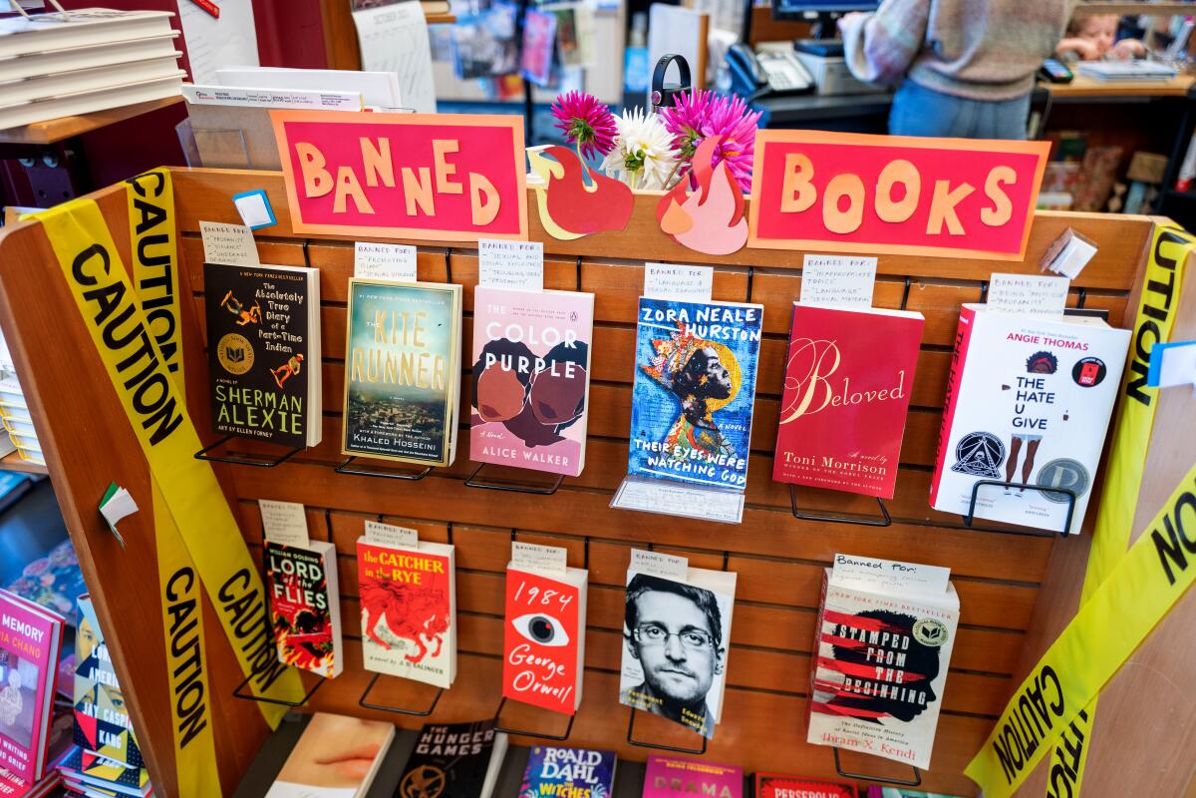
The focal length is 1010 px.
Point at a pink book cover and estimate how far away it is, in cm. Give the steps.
Pixel: (531, 379)
Edge pixels: (528, 291), (531, 468)
Size in the image = √((531 - 528)² + (468 - 291)²) = 177 px
Physical size ≈ 20.4 cm
Distance = focal length · physical size / size in the image = 1010 · 20.4 / 177 = 116.4 cm
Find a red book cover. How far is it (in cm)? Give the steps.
Pixel: (847, 399)
Edge pixels: (827, 487), (863, 310)
Size in the image = √((863 - 827)² + (487 - 310)²) = 181 px
Physical size ≈ 19.9 cm
Distance = focal length · physical size / size in the image = 1010 · 19.9 / 181 = 111.0 cm
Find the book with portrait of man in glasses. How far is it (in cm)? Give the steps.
Pixel: (677, 646)
Edge pixels: (675, 721), (689, 569)
Size in the image = √((689 - 675)² + (721 - 569)²) = 153 px
Physical size ≈ 19.3 cm
Distance = focal length · physical size / size in the image = 1010 · 19.3 / 153 = 127.4 cm
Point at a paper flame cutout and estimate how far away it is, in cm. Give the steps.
Pixel: (706, 207)
Edge pixels: (702, 140), (708, 253)
Size in the image = √((708 - 702)² + (253 - 140)²) = 113 px
Physical size ≈ 12.3 cm
Distance = focal length · physical size / size in the image = 1010 · 12.3 / 113 = 109.9 cm
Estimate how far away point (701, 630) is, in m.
1.250
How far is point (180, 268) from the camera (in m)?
1.233
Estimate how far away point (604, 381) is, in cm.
120.2
